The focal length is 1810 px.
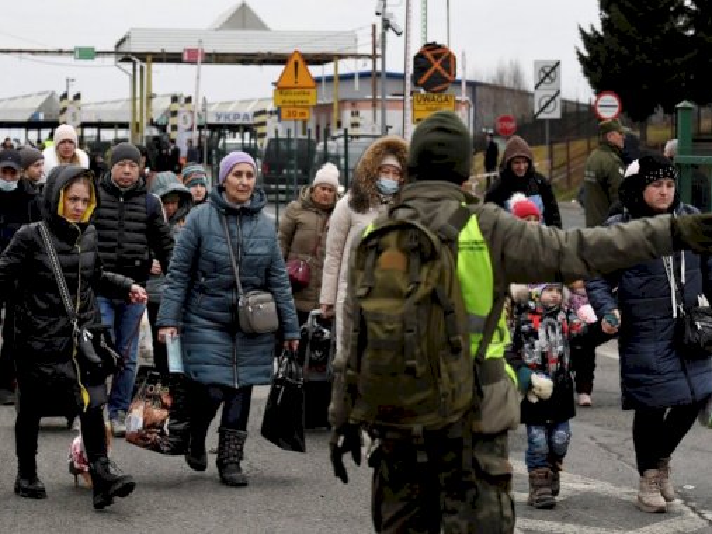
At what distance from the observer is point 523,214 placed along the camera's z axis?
31.1ft

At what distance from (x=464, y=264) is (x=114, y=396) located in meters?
6.28

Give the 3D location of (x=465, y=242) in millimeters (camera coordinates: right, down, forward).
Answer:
(343, -77, 5674)

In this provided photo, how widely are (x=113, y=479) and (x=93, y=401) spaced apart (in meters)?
0.40

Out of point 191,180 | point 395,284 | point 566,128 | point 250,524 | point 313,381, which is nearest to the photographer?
point 395,284

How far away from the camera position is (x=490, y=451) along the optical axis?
19.0ft

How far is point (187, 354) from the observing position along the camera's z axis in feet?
31.6

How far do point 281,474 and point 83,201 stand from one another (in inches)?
78.3

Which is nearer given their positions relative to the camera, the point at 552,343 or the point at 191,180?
the point at 552,343

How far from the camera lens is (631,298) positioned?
28.6 feet

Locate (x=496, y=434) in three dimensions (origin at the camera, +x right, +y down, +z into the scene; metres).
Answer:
(0.45, 0.54, 5.79)

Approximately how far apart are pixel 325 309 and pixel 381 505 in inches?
189

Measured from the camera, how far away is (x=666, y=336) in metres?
8.67

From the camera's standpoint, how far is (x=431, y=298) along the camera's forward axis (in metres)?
5.50

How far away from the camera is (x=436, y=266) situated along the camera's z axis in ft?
18.1

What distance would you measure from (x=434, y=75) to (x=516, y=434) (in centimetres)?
1198

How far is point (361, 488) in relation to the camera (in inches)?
378

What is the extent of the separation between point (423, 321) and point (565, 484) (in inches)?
172

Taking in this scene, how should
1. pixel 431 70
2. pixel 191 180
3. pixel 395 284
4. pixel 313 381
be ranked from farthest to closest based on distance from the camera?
pixel 431 70 → pixel 191 180 → pixel 313 381 → pixel 395 284

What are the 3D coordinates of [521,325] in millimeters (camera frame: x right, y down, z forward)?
(811, 285, 8874)

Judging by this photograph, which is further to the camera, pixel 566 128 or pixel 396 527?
pixel 566 128

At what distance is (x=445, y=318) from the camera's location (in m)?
5.53
